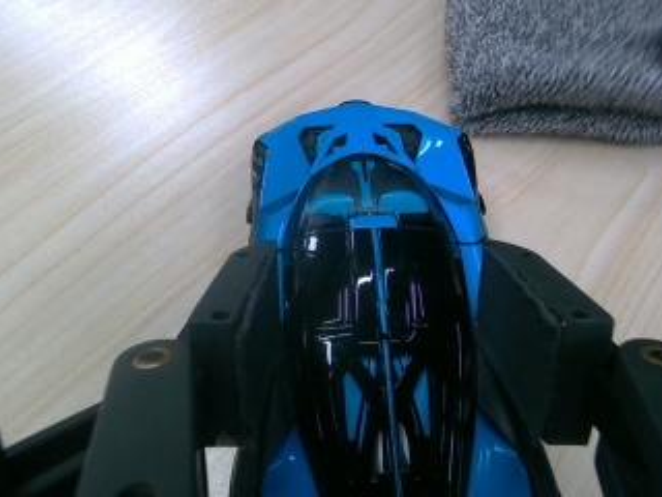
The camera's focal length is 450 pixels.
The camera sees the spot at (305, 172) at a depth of 5.2 inches.
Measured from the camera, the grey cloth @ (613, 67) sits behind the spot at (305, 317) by 2.6 inches.
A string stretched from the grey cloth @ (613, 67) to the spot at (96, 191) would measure 7.3 inches.
